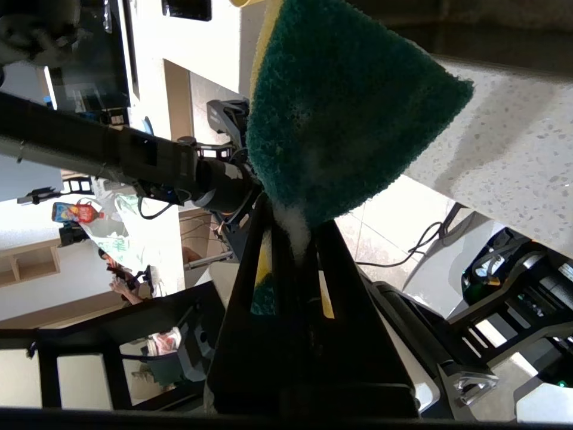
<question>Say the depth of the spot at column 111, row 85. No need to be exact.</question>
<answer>132 cm.</answer>
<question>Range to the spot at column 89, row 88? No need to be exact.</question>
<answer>129 cm.</answer>
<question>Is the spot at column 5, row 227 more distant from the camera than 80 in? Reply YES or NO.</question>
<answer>YES.</answer>
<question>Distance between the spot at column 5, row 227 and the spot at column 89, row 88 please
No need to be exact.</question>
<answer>229 cm.</answer>
